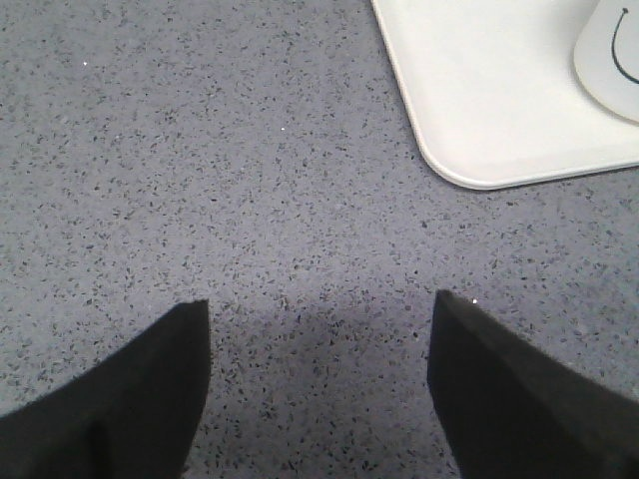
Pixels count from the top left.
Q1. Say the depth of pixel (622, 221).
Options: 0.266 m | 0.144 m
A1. 0.266 m

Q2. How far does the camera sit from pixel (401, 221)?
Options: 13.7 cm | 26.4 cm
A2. 26.4 cm

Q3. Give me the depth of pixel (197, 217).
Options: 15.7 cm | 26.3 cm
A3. 26.3 cm

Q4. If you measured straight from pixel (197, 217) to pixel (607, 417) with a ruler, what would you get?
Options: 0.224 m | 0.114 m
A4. 0.224 m

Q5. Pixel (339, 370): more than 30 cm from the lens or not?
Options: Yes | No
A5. No

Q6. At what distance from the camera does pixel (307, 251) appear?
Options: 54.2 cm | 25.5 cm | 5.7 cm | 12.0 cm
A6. 25.5 cm

